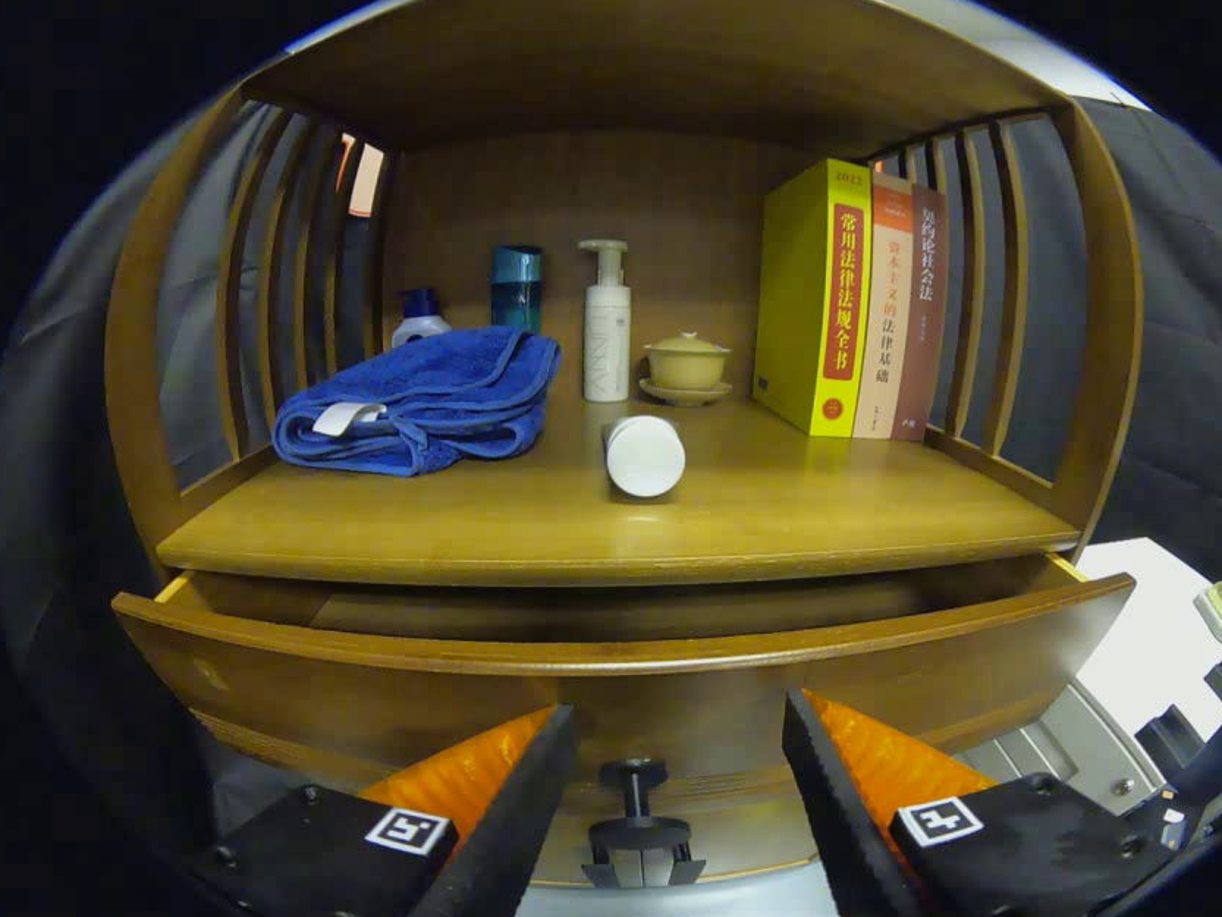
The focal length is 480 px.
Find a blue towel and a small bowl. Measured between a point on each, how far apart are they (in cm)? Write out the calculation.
Blue towel: pixel (458, 380), depth ≈ 26.6 cm
Small bowl: pixel (685, 358), depth ≈ 40.9 cm
Offset in the image plane ≈ 15.9 cm
Depth offset = 40.9 − 26.6 = 14.3 cm
Straight-line distance = √(offset in the image plane² + depth offset²) = √(15.9² + 14.3²) = 21.4 cm
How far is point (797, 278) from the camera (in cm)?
35.7
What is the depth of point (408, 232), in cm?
36.7
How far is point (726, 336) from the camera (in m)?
0.485
